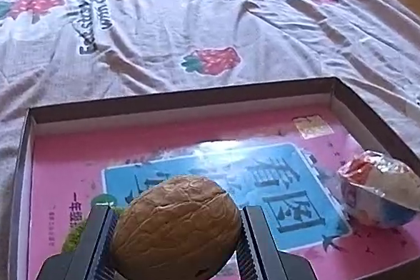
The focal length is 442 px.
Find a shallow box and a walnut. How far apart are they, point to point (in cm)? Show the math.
Shallow box: at (374, 135), depth ≈ 37.2 cm
Walnut: at (175, 231), depth ≈ 10.0 cm
Difference in the image plane ≈ 17.5 cm
Depth difference = 37.2 − 10.0 = 27.2 cm
Distance = √(difference in the image plane² + depth difference²) = √(17.5² + 27.2²) = 32.3 cm
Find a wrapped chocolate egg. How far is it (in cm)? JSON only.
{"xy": [385, 189], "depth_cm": 26.6}
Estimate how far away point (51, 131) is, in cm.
38.4
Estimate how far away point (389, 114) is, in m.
0.426
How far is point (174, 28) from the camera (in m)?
0.570
